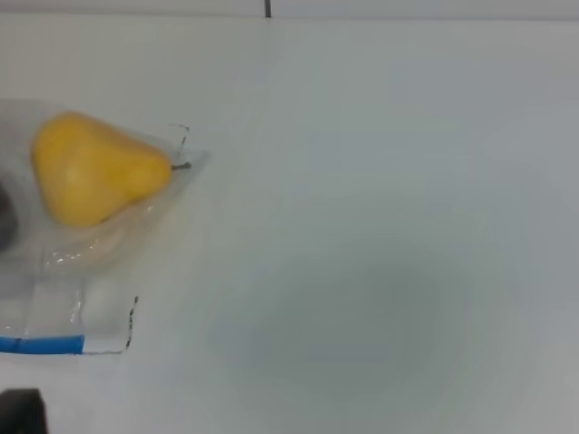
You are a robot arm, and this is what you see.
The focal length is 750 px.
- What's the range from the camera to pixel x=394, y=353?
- From the lens, pixel x=394, y=353 is about 0.440 meters away.
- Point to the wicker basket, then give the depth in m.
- I don't see a wicker basket.
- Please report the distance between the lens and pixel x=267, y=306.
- From the viewpoint of this photo, pixel x=267, y=306 is 0.474 meters away.
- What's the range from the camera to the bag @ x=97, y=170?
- The bag @ x=97, y=170 appears at a camera distance of 0.502 meters.
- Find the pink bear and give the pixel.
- I can't answer that: there isn't a pink bear in the photo.
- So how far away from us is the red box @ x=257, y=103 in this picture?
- I can't answer that: there isn't a red box in the photo.
